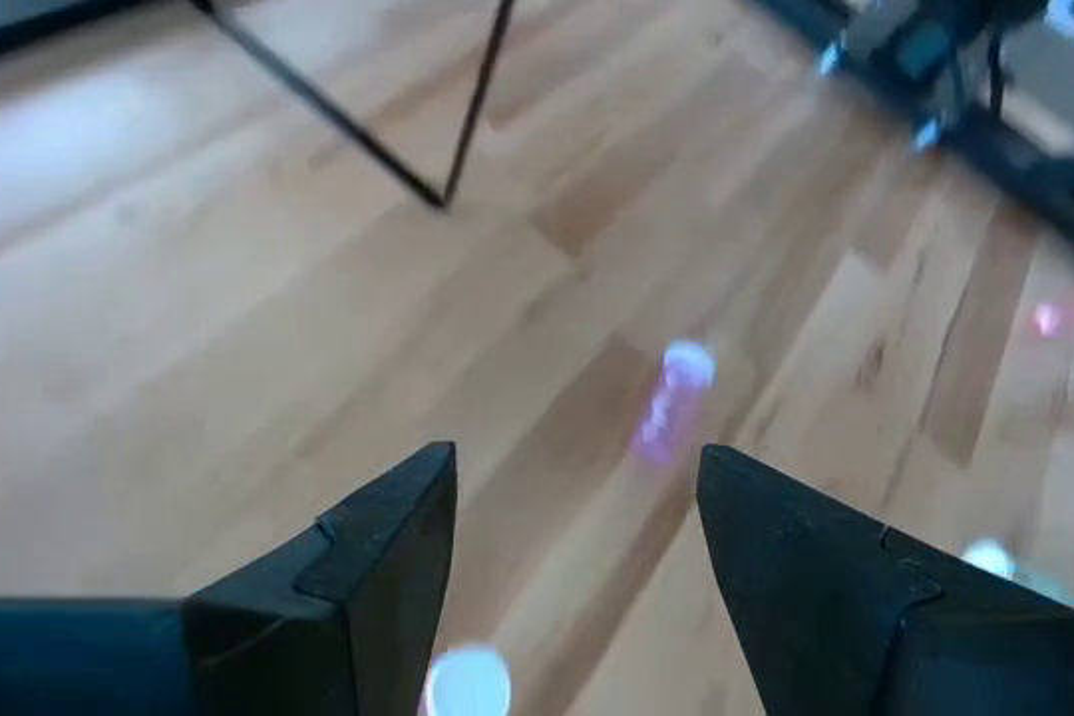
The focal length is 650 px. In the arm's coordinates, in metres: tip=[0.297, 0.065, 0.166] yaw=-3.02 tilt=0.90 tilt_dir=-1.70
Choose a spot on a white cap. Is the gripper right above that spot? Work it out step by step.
White cap: at (468, 679)
Spot straight below the gripper: (425, 619)
Error right in the picture ≈ 0.006 m
Error up in the picture ≈ -0.025 m
Picture right, in the arm's axes = (cos(yaw), sin(yaw)) = (cos(-3.02), sin(-3.02)) = (-0.993, -0.121)
Picture up, in the arm's axes = (-sin(yaw), cos(yaw)) = (0.121, -0.993)
Move = error right × picture right + error up × picture up = 0.006 × (-0.993, -0.121) + (-0.025) × (0.121, -0.993) = (-0.009, 0.024) m
Target = tip + move = (0.297, 0.065) + (-0.009, 0.024) = (0.288, 0.089) m
Distance to move = √((-0.009)² + 0.024²) = 0.026 m
Lined up (within 0.02 m)? 0.026 ≥ 0.02, so no
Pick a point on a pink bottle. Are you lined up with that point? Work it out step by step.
Pink bottle: at (689, 370)
Spot straight below the gripper: (425, 619)
Error right in the picture ≈ 0.128 m
Error up in the picture ≈ 0.127 m
Picture right, in the arm's axes = (cos(yaw), sin(yaw)) = (cos(-3.02), sin(-3.02)) = (-0.993, -0.121)
Picture up, in the arm's axes = (-sin(yaw), cos(yaw)) = (0.121, -0.993)
Move = error right × picture right + error up × picture up = 0.128 × (-0.993, -0.121) + 0.127 × (0.121, -0.993) = (-0.112, -0.142) m
Target = tip + move = (0.297, 0.065) + (-0.112, -0.142) = (0.185, -0.077) m
Distance to move = √((-0.112)² + (-0.142)²) = 0.181 m
Lined up (within 0.02 m)? 0.181 ≥ 0.02, so no
